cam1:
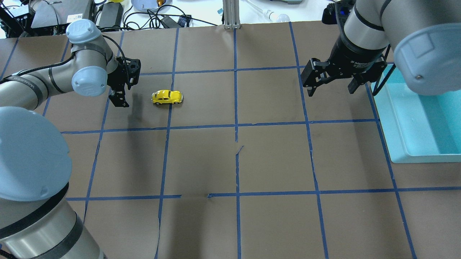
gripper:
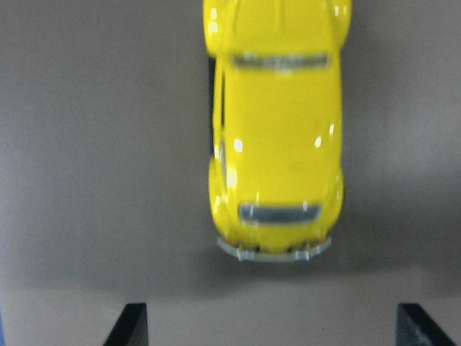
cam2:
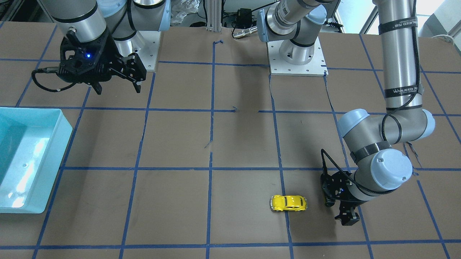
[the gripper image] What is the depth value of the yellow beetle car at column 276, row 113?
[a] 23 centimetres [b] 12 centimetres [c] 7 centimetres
b
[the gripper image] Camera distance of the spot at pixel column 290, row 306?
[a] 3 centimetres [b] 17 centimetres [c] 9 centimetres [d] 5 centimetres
b
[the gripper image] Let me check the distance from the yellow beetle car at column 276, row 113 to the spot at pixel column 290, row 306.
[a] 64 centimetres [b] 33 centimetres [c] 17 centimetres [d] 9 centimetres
d
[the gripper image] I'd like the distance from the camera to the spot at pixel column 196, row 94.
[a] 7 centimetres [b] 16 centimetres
b
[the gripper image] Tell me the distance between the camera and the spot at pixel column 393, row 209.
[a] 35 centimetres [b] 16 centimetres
b
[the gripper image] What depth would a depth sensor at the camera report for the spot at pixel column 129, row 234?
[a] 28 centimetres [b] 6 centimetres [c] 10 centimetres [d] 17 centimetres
d
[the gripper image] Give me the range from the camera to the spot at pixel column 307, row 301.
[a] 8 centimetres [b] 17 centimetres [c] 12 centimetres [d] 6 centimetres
b
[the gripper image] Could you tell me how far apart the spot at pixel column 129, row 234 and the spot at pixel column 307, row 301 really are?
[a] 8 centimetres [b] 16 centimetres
a
